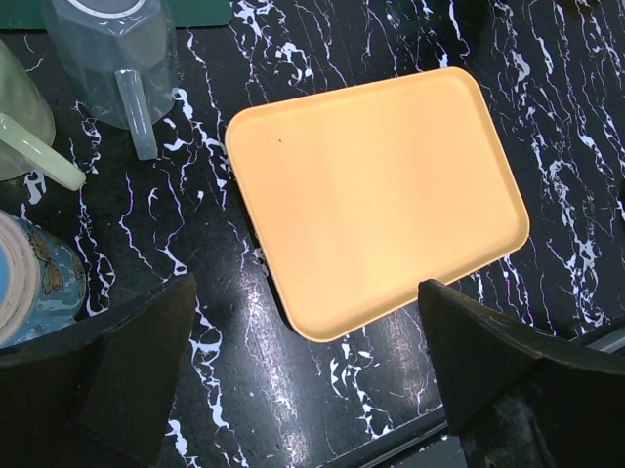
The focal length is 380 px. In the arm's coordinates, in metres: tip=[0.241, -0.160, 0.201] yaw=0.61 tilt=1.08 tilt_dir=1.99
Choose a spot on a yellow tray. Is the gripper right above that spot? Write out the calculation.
Yellow tray: pixel (378, 187)
Where the gripper would land: (235, 296)
Offset right in the image: about 0.138 m
Offset up in the image: about 0.111 m
Image right, in the arm's axes = (cos(yaw), sin(yaw)) = (cos(0.61), sin(0.61)) = (0.820, 0.573)
Image up, in the arm's axes = (-sin(yaw), cos(yaw)) = (-0.573, 0.820)
Move = offset right * image right + offset up * image up = 0.138 * (0.820, 0.573) + 0.111 * (-0.573, 0.820) = (0.050, 0.170) m
Target = tip + move = (0.241, -0.160) + (0.050, 0.170) = (0.291, 0.010) m
Length of the move = sqrt(0.050^2 + 0.170^2) = 0.177 m
Lined up (within 0.02 m)? 0.177 >= 0.02, so no
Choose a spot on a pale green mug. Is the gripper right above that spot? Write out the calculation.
Pale green mug: pixel (26, 121)
Where the gripper would land: (235, 296)
Offset right in the image: about -0.149 m
Offset up in the image: about 0.109 m
Image right, in the arm's axes = (cos(yaw), sin(yaw)) = (cos(0.61), sin(0.61)) = (0.820, 0.573)
Image up, in the arm's axes = (-sin(yaw), cos(yaw)) = (-0.573, 0.820)
Move = offset right * image right + offset up * image up = -0.149 * (0.820, 0.573) + 0.109 * (-0.573, 0.820) = (-0.185, 0.004) m
Target = tip + move = (0.241, -0.160) + (-0.185, 0.004) = (0.056, -0.156) m
Length of the move = sqrt((-0.185)^2 + 0.004^2) = 0.185 m
Lined up (within 0.02 m)? 0.185 >= 0.02, so no
